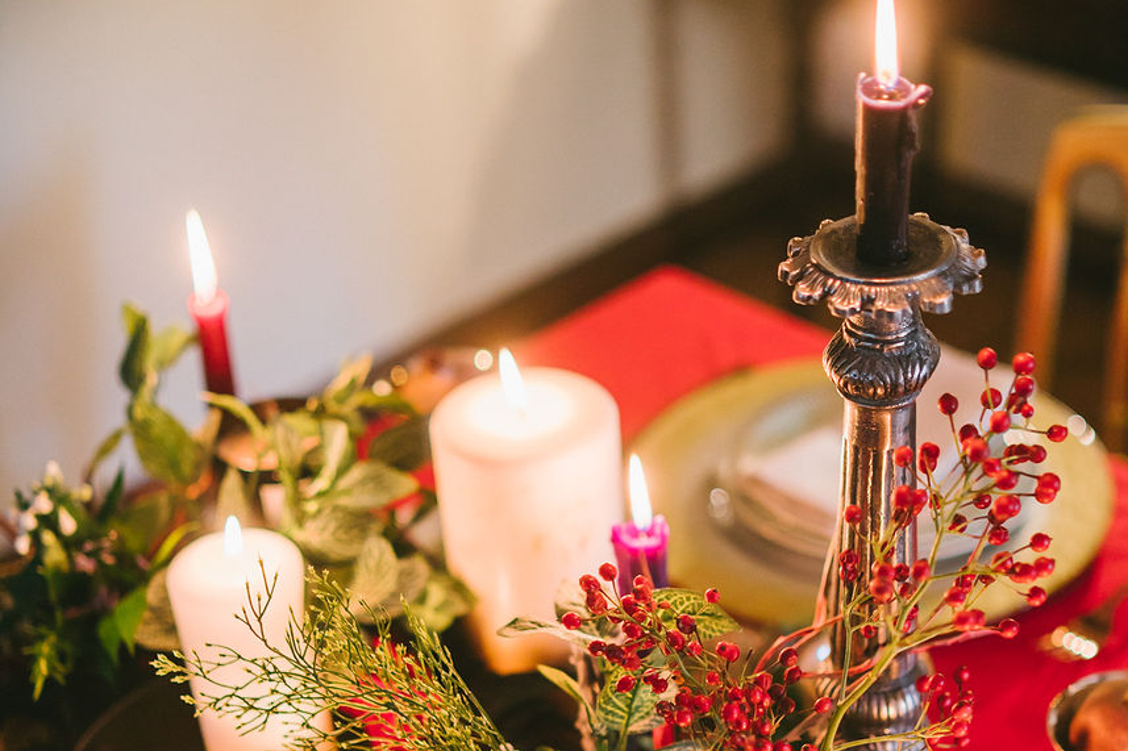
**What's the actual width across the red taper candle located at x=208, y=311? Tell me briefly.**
Maybe 20 millimeters.

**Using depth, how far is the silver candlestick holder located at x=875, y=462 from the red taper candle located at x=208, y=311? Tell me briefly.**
Straight line: 439 millimeters.

